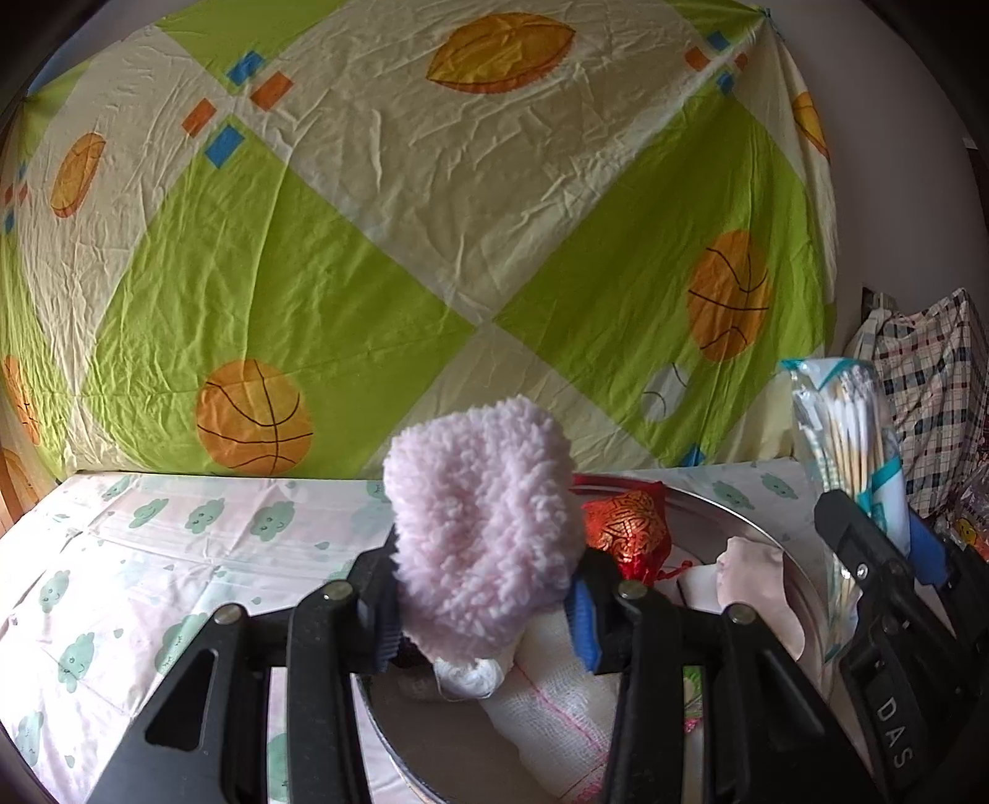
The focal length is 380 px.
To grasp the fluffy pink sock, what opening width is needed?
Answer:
4.8 centimeters
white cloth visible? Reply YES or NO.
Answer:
YES
